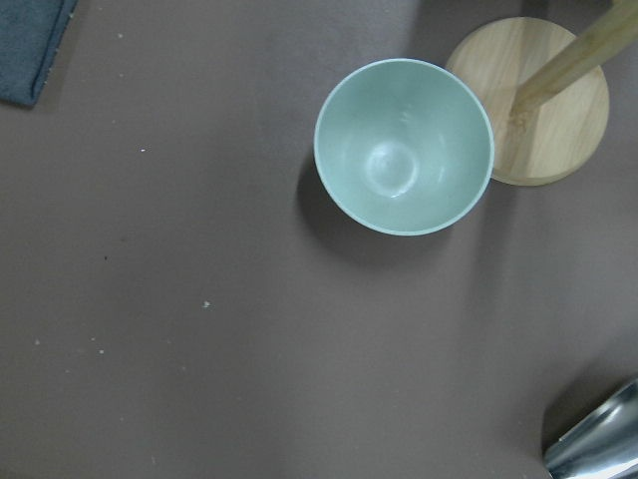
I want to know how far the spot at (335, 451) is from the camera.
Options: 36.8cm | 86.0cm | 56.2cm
36.8cm
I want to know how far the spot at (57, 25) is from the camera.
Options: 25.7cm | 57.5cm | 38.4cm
38.4cm
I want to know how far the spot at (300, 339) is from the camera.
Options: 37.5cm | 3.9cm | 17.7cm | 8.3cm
37.5cm
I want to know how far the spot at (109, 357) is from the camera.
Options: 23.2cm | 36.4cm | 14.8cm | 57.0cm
36.4cm
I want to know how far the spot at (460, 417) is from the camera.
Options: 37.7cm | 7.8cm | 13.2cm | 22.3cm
37.7cm
